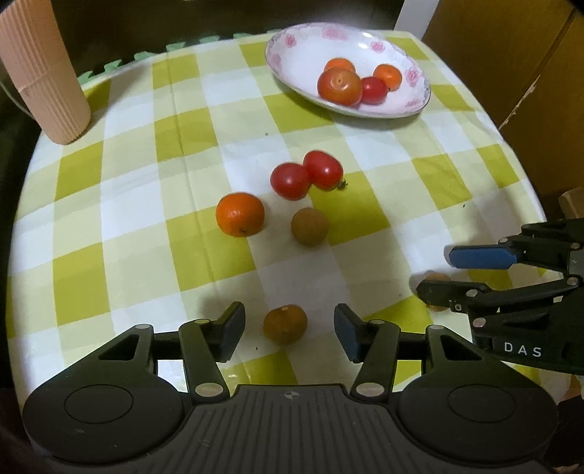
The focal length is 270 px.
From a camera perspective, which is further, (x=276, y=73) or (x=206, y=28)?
(x=206, y=28)

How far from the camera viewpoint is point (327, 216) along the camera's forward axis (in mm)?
206

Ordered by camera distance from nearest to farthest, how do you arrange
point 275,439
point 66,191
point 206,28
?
point 275,439, point 66,191, point 206,28

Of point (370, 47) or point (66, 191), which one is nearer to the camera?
point (66, 191)

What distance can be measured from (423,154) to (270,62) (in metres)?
0.177

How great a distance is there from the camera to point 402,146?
241mm

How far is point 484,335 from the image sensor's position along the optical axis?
10.7 centimetres

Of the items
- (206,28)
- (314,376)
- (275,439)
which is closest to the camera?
(275,439)

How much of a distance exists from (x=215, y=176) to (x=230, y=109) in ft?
0.264

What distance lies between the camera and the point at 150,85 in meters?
0.237

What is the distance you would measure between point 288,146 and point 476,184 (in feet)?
0.660

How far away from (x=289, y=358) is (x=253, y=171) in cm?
14.2

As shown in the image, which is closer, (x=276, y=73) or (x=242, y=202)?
(x=242, y=202)

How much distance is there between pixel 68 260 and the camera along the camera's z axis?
0.540 ft

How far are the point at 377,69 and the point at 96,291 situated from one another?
337 millimetres

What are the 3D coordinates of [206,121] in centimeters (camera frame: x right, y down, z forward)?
(-7.7, -11.5, 22.5)

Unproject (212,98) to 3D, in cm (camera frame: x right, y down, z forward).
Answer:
(-7.8, -14.7, 23.6)

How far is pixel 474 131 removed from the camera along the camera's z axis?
26.5 centimetres

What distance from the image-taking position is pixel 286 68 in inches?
9.60

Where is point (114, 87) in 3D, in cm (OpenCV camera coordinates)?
(-20.8, -18.8, 23.2)

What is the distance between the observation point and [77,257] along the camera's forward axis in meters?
0.167

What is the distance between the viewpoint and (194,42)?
0.271 meters

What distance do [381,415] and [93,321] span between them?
19.2cm
